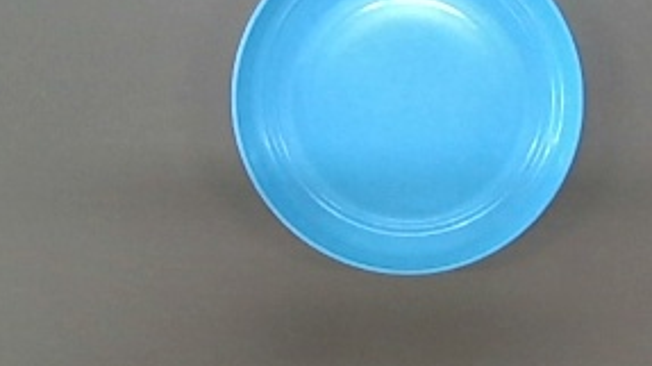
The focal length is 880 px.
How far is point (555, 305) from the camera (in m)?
0.548
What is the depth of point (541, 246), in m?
0.540
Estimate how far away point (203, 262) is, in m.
0.545
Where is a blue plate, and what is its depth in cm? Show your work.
Pixel: (407, 69)
Opposite edges: (251, 177), (564, 20)
Apparent size = √((564 − 251)² + (177 − 20)²) = 350 px
Actual size ≈ 19.7 cm
Depth = focal length × actual size ÷ apparent size = 880 × 19.7 ÷ 350 = 49.5 cm
